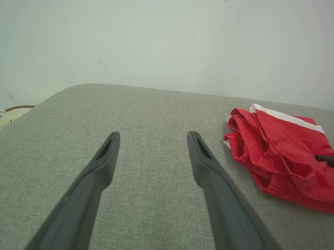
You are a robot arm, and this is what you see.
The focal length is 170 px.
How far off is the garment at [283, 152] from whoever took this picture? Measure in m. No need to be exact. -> approximately 0.20 m
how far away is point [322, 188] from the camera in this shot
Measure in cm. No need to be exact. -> approximately 18 cm
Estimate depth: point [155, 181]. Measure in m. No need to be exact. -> approximately 0.20 m
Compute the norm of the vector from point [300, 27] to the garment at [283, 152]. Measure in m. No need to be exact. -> approximately 0.51 m
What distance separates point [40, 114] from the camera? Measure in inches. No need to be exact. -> approximately 12 in
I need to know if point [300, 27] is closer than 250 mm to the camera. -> no
